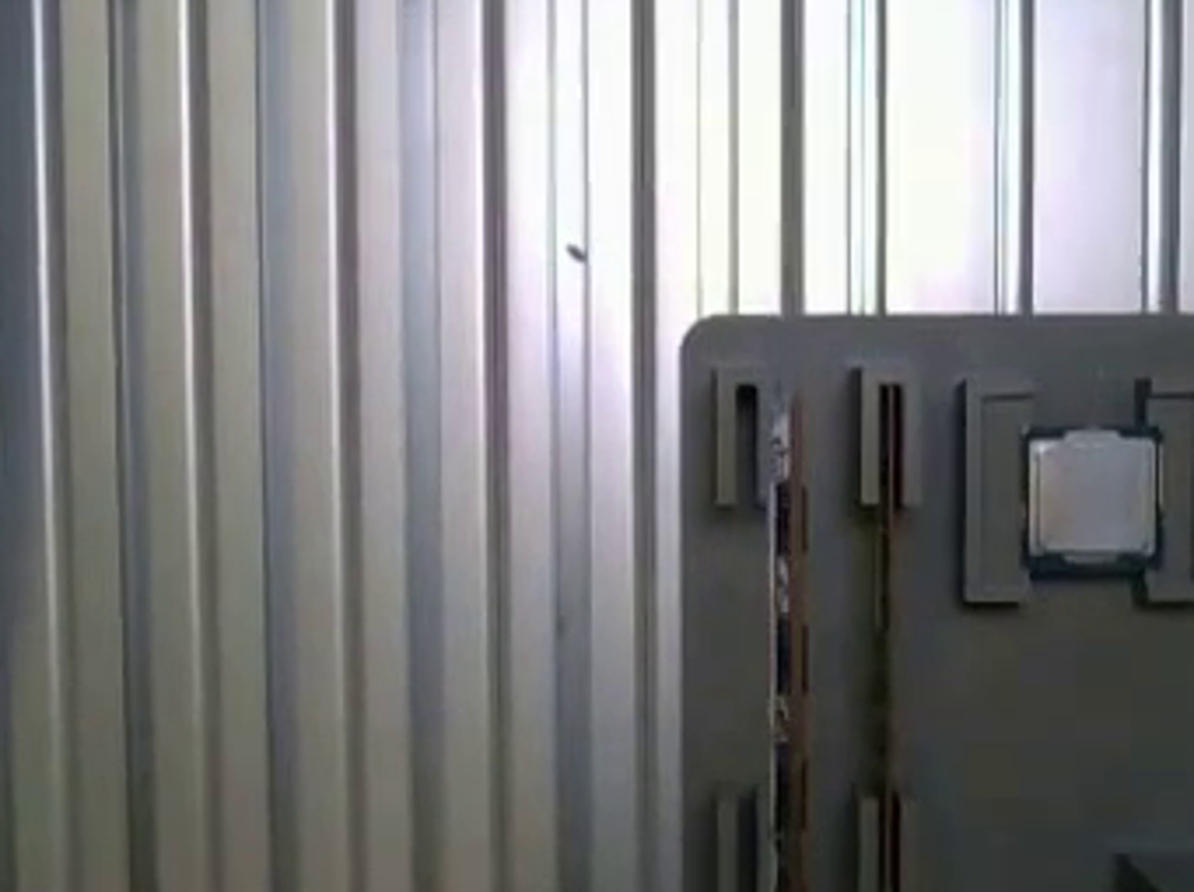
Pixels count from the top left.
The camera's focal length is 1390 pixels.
Planning a pinch grasp: is the square silver processor chip at (1090,480) narrower than the 0.02 m finger gap? Return a boolean.

false

Estimate depth: the square silver processor chip at (1090,480).

around 0.353 m

